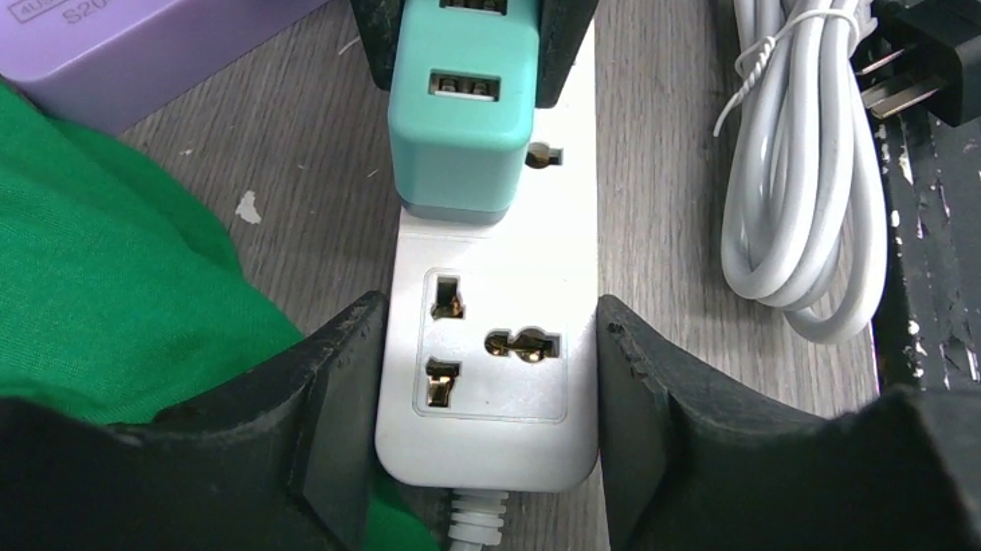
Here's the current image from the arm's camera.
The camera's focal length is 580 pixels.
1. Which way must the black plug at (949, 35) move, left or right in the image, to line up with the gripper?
Left
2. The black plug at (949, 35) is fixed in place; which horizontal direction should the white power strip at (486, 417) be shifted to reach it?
Right
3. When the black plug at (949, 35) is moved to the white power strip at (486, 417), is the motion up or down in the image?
Down
